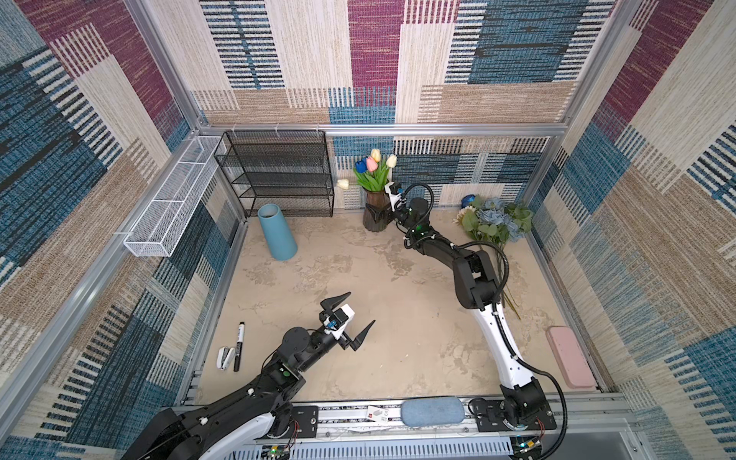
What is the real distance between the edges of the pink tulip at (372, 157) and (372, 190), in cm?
11.7
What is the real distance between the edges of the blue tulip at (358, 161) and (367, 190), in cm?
11.1
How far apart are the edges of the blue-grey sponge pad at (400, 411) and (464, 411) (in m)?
0.161
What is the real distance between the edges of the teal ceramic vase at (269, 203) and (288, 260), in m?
0.233
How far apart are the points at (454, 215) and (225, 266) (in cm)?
93.1
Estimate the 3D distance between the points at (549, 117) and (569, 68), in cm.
15.8
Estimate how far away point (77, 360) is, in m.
0.557
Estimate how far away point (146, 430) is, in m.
0.439
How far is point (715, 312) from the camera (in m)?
0.566
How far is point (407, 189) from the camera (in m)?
0.925
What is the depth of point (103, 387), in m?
0.610
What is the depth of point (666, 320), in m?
0.664
